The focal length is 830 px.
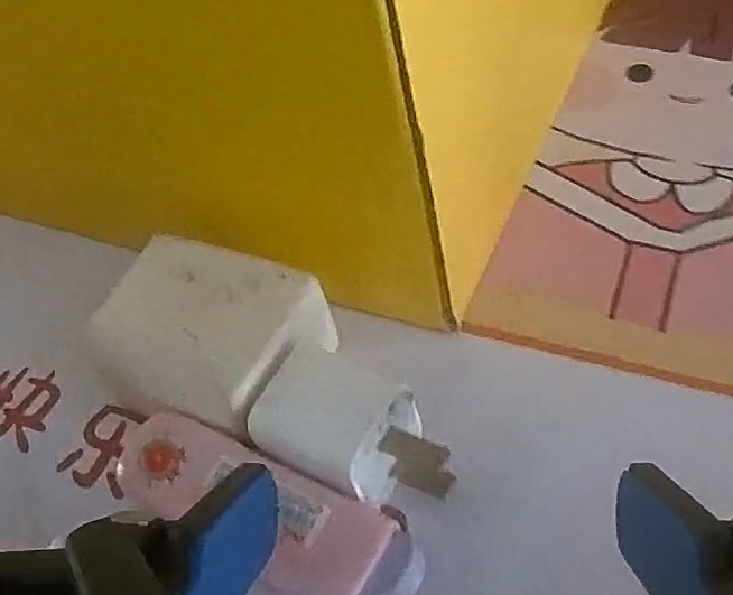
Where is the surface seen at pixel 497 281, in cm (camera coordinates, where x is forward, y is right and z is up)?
(22.6, 3.5, 0.4)

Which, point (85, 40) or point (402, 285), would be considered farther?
point (402, 285)

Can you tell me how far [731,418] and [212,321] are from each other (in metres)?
0.127

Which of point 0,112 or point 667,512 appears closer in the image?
point 667,512

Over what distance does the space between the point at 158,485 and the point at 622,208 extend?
14.8 cm

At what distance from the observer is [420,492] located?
0.192 m

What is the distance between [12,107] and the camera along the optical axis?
22.3 centimetres

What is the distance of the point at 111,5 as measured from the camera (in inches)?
6.70

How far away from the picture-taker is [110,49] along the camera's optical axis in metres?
0.182

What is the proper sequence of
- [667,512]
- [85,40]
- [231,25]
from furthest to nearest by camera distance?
[85,40] → [231,25] → [667,512]

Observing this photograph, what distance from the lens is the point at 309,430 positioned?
17.9 centimetres

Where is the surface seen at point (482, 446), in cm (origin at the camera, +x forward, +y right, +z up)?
(19.6, 2.7, -3.6)

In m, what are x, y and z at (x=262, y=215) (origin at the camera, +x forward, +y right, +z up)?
(0.210, -0.026, 0.021)

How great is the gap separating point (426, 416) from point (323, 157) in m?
0.068

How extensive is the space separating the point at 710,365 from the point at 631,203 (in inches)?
2.35

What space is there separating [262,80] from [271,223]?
50 millimetres

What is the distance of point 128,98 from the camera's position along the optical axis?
195mm

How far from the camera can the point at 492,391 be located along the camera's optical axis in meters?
0.205

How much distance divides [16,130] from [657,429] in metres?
0.198

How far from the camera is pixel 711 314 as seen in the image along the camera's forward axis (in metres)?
0.205

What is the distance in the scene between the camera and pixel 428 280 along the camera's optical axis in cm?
20.3

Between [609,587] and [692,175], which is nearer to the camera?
[609,587]

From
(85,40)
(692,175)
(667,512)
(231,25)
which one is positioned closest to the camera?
(667,512)
